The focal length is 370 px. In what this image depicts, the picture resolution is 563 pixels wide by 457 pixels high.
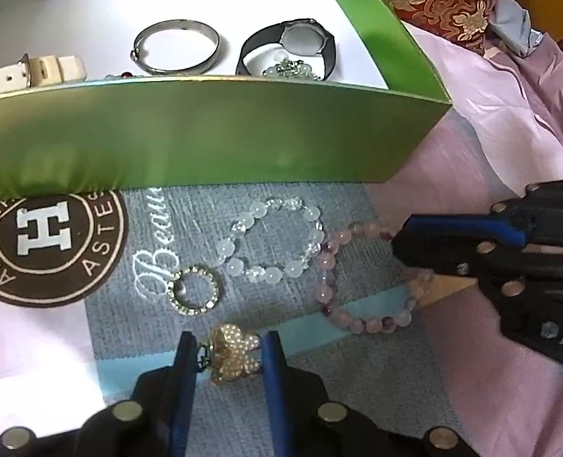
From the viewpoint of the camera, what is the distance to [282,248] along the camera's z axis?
175 mm

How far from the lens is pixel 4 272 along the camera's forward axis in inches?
4.97

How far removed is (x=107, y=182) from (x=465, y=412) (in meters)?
0.213

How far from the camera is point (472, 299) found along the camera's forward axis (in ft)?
0.625

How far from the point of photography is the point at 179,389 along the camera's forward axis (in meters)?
0.085

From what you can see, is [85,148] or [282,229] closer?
[85,148]

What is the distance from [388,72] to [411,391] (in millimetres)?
173

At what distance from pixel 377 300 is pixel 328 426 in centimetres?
10.9

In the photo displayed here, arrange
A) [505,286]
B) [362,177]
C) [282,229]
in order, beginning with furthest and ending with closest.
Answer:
1. [362,177]
2. [282,229]
3. [505,286]

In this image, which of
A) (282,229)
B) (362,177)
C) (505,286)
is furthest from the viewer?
(362,177)

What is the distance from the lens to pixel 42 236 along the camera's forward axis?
14.3 cm

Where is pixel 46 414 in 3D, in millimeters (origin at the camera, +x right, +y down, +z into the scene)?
(-89, 72, 108)

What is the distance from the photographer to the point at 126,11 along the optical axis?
0.227 m

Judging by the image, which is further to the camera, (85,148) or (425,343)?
(425,343)

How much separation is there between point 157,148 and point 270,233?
0.067 m

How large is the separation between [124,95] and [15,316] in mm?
100

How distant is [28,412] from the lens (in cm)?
10.5

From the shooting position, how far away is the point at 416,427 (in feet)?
0.489

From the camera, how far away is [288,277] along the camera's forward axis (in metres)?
0.169

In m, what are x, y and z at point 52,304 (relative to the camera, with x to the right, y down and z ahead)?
(-0.094, 0.031, 0.129)

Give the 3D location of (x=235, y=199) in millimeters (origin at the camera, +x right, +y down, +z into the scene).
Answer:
(-23, -15, 182)

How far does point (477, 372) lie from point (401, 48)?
180 mm
